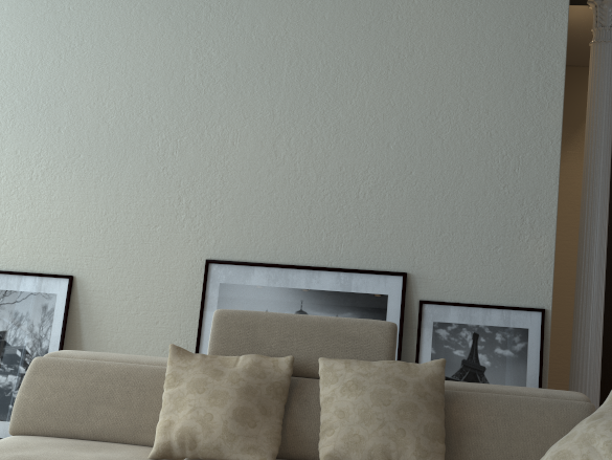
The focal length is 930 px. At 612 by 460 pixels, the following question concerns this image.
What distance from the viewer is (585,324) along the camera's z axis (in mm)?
5522

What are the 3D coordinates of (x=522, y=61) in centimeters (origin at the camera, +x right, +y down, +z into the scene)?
(123, -96, 524)

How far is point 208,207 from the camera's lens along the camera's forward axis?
5496 millimetres

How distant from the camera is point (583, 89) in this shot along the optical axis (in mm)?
8018

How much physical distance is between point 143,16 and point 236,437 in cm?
303

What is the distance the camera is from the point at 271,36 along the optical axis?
5473 millimetres

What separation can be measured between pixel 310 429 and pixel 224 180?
216cm

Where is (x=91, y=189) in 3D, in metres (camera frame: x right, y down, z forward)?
(-1.29, -0.25, 5.61)

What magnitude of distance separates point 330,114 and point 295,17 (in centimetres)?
62

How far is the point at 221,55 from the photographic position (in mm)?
5518

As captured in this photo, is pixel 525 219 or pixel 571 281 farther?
pixel 571 281

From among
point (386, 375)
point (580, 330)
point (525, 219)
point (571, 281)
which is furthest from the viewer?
point (571, 281)

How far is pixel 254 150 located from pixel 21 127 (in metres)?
1.46

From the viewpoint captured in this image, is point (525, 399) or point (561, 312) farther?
point (561, 312)

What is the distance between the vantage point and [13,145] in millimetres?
5704

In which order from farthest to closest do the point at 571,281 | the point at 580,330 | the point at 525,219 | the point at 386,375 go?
1. the point at 571,281
2. the point at 580,330
3. the point at 525,219
4. the point at 386,375

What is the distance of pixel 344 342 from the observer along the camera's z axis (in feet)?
12.6

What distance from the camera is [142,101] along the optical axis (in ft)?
18.3

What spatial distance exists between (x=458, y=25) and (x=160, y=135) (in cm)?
186

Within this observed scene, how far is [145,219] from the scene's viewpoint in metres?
5.55

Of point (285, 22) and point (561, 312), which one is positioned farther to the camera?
point (561, 312)

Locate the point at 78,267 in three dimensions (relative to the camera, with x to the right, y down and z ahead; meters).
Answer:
(-1.37, 0.23, 5.61)

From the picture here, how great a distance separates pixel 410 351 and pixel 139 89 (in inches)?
87.9
